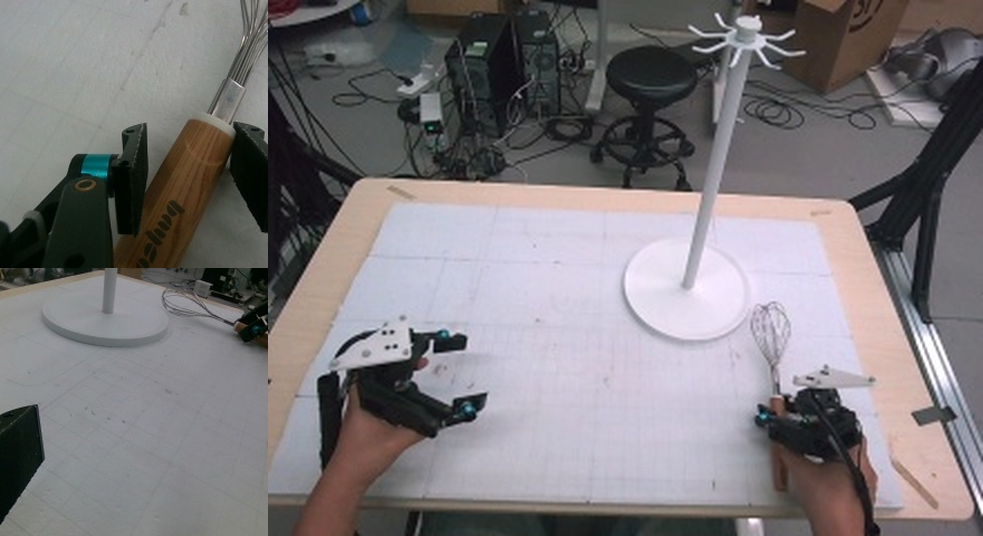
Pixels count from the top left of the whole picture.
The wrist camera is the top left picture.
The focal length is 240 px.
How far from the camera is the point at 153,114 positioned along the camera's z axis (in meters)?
0.12

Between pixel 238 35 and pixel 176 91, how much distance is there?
50 mm

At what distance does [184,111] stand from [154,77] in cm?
2.5

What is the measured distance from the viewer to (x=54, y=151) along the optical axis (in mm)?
123

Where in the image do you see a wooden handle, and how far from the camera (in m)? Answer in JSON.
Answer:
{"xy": [191, 168], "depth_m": 0.093}

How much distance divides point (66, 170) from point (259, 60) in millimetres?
113

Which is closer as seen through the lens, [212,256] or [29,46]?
[212,256]

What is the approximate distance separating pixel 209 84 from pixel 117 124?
2.01 inches

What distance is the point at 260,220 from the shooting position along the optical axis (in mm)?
69

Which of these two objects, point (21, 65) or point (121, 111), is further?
point (21, 65)

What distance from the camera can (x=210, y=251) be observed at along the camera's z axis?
0.308 ft

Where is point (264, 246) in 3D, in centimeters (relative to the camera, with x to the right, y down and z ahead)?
(5.2, 4.5, 9.1)

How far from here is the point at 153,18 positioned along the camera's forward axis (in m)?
0.14

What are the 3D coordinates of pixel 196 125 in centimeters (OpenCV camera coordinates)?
(2.7, -0.4, 10.0)

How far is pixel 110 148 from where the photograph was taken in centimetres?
11.8

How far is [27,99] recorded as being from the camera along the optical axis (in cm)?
13.7

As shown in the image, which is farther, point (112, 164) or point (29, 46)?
point (29, 46)

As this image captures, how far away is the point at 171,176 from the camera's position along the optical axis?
0.09m
